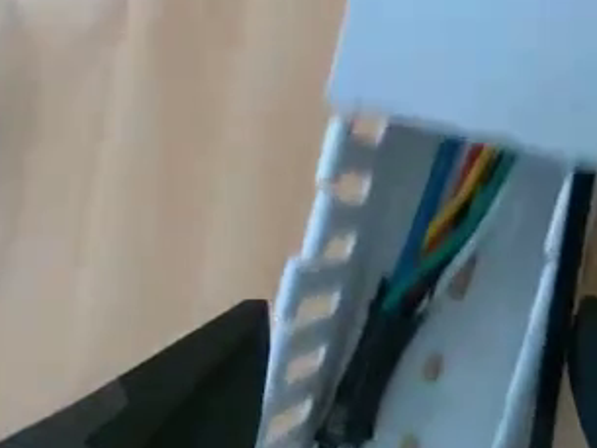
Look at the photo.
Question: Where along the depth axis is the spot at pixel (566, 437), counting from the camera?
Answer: About 0.142 m.

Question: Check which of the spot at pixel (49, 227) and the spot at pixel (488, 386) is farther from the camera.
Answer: The spot at pixel (49, 227).

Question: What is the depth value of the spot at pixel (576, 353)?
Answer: About 0.098 m.

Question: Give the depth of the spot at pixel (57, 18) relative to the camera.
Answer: About 0.204 m.

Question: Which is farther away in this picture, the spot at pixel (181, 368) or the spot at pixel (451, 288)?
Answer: The spot at pixel (451, 288).

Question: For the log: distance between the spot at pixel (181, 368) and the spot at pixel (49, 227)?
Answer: About 0.144 m.

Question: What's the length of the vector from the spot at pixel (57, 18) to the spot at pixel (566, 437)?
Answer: About 0.188 m.

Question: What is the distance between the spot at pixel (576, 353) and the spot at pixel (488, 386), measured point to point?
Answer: About 0.049 m.

